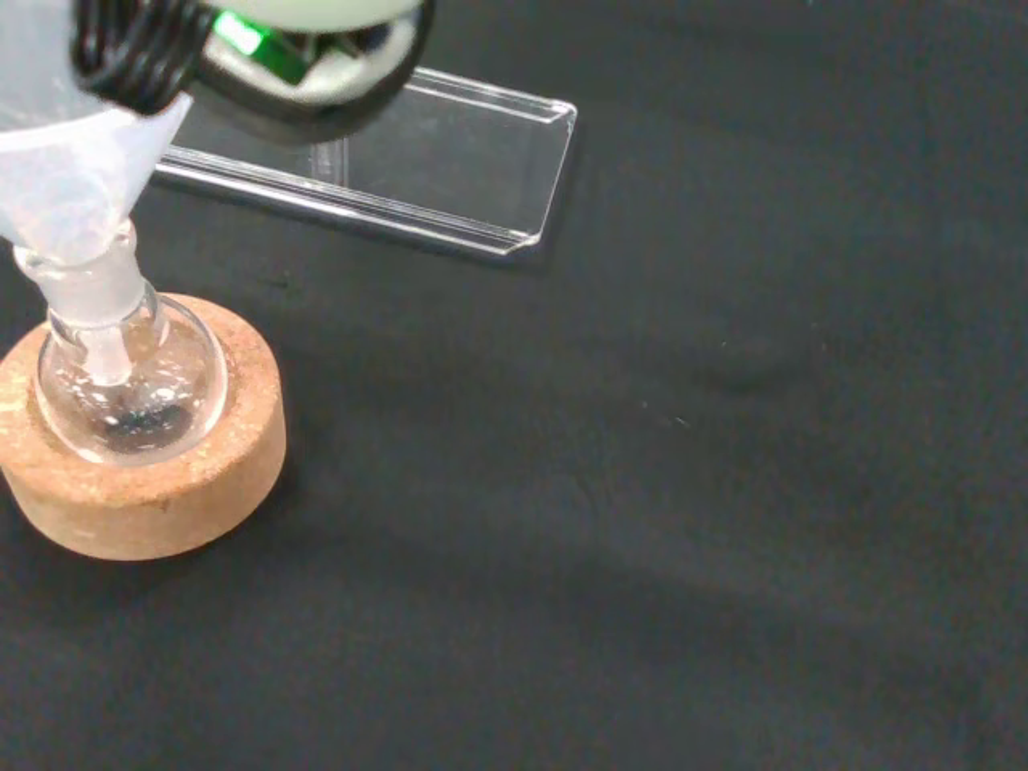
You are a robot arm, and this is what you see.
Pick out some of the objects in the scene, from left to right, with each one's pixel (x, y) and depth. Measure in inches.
white plastic funnel: [73, 166], 7.0 in
cork ring stand: [183, 503], 10.6 in
clear plastic tray: [465, 164], 16.3 in

